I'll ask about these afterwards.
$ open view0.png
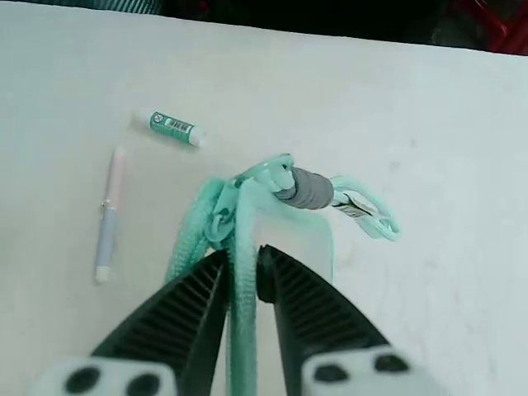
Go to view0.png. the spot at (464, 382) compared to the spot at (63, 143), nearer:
The spot at (464, 382).
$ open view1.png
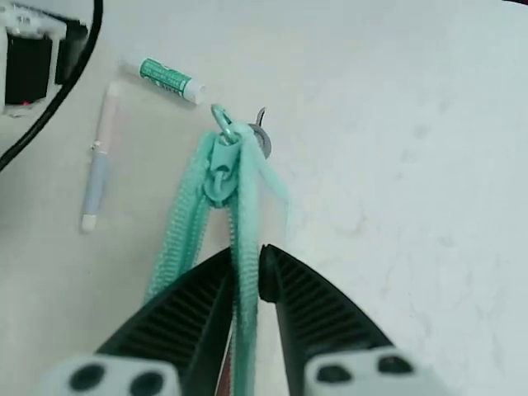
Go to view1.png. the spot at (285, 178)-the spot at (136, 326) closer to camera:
The spot at (136, 326).
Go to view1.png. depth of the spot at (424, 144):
33.1 cm.
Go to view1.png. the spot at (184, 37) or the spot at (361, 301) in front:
The spot at (361, 301).
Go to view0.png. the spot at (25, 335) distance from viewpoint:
36.0 cm.
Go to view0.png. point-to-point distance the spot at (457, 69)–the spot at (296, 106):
17.2 cm.
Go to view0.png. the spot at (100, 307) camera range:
36.0 cm.
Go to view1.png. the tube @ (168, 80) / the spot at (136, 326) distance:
29.4 cm.
